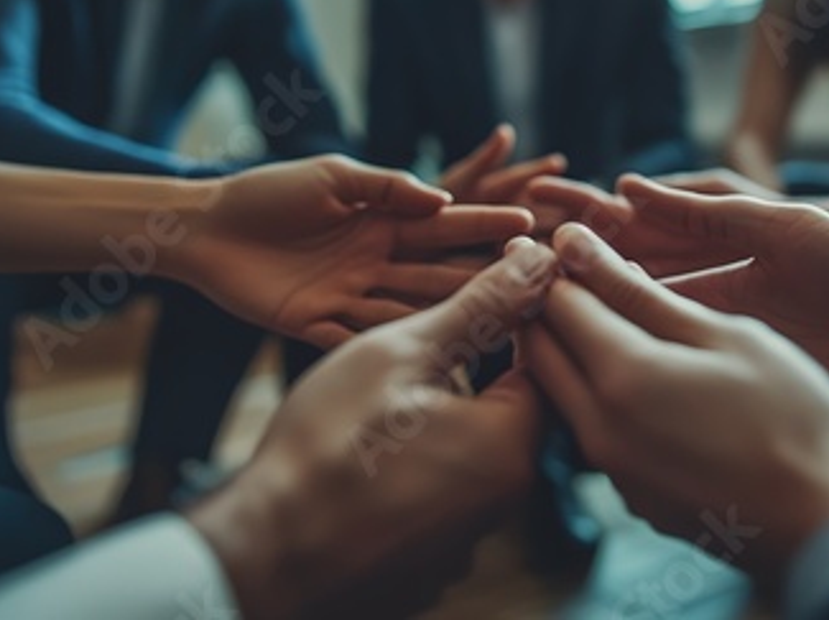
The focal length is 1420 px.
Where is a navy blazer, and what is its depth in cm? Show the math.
Pixel: (575, 70)
Endpoints: (371, 44), (682, 72)
Size in pixels = √((682 − 371)² + (72 − 44)²) = 312 px
Physical size ≈ 46.8 cm
Distance = focal length × physical size ÷ size in pixels = 1420 × 46.8 ÷ 312 = 213.0 cm
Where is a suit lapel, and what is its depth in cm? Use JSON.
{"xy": [559, 31], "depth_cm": 210.4}
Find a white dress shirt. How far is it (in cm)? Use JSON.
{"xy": [519, 39], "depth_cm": 217.5}
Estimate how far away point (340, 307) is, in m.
1.421
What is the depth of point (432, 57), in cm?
211.7
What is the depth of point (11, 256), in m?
1.370
